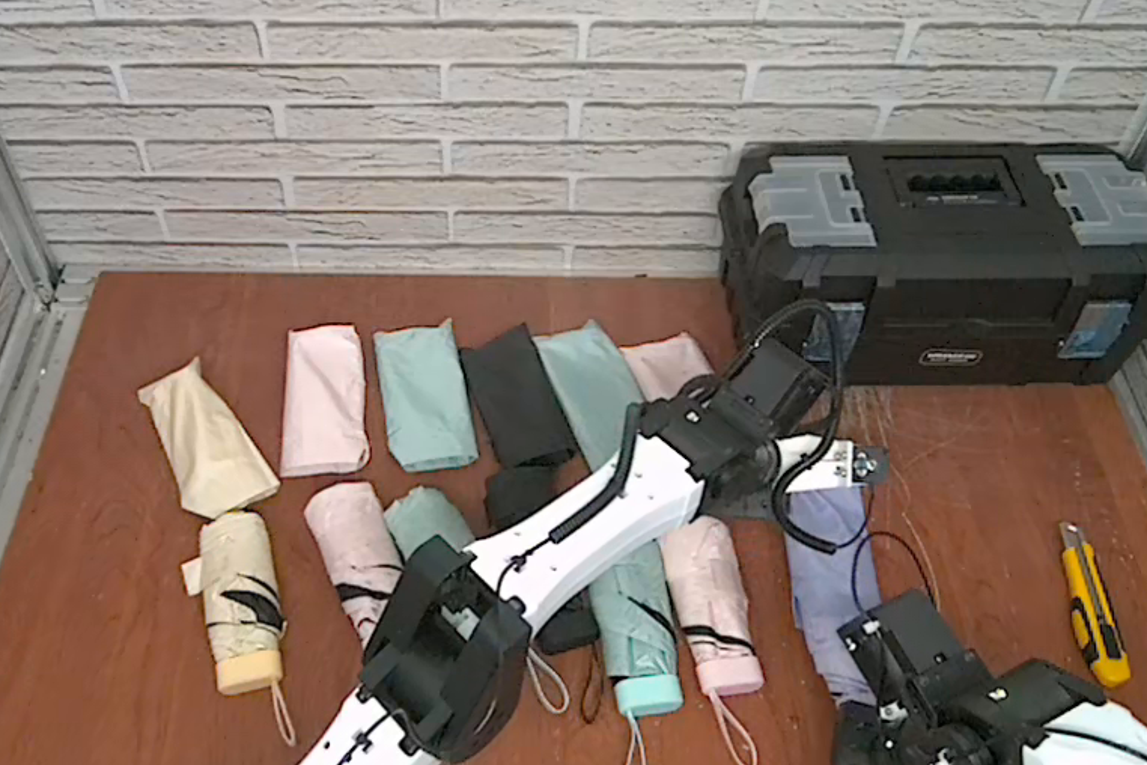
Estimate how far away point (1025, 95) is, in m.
1.108
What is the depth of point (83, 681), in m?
0.932
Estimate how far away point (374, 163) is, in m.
1.163
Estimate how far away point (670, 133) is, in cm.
114.0
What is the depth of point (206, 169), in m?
1.162
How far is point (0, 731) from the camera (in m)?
0.906
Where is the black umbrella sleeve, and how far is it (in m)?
(518, 410), 1.098 m
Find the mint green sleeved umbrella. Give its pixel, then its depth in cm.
(422, 387), 111.7 cm
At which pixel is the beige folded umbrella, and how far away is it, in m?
(232, 576), 0.947 m
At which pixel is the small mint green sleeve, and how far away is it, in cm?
(601, 390), 112.1 cm
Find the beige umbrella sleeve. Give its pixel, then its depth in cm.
(214, 463), 104.0 cm
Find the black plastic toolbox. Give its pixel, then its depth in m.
(1009, 262), 1.020 m
